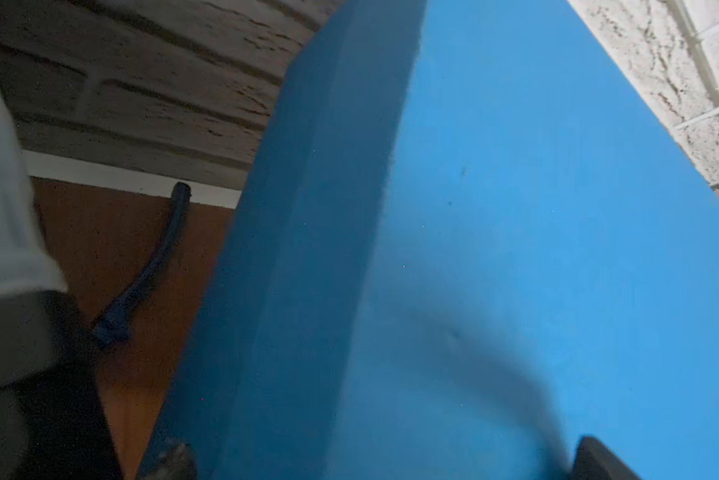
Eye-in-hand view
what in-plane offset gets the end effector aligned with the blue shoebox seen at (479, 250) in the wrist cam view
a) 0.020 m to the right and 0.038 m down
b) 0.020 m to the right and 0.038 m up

b

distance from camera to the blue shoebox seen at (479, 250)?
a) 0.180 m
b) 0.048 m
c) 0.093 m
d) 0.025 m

c

